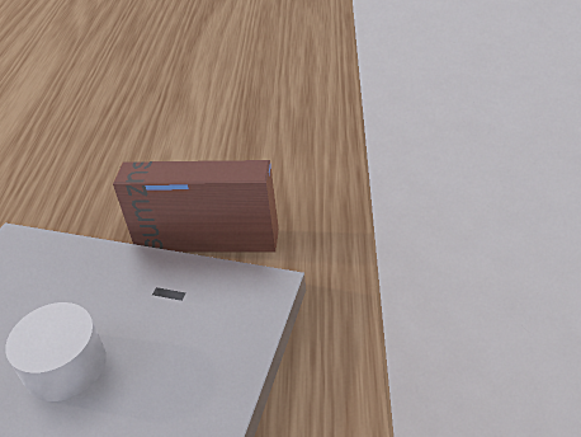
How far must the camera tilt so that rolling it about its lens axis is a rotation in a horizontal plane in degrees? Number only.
47
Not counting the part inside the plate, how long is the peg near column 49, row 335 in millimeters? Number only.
21
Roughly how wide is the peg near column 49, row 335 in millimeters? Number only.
35
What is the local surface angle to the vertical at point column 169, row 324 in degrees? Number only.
90
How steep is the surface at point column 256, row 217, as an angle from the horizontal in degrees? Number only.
90
